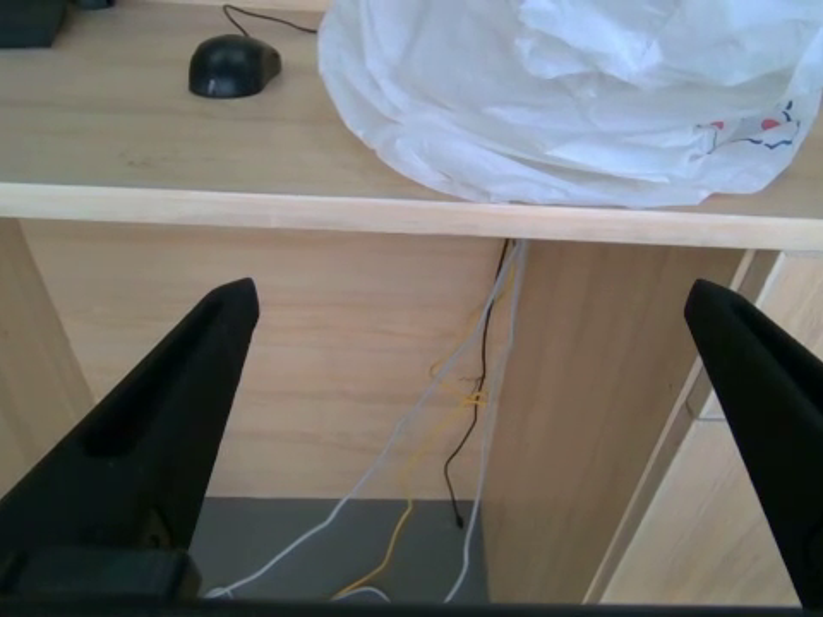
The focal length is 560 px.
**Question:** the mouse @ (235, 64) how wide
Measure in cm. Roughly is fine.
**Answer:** 7 cm

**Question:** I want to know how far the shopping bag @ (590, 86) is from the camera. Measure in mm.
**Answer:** 219 mm

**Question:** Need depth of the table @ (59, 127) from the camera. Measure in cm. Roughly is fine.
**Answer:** 32 cm

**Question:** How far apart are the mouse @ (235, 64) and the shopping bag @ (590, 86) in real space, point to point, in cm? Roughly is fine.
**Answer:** 27 cm

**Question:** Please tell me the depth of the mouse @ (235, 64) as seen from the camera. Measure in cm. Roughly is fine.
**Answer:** 38 cm

